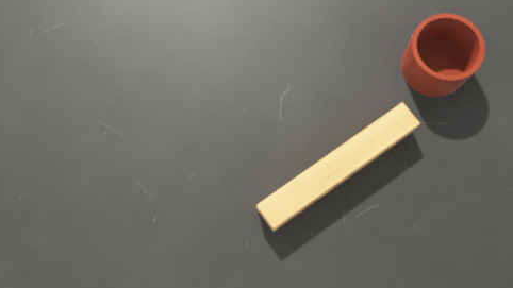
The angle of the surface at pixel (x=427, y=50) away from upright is 90 deg.
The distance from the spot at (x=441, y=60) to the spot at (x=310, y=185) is 0.110 meters.
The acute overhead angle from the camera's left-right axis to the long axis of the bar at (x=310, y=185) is 35 deg.
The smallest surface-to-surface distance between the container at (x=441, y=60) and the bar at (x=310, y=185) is 0.017 meters.
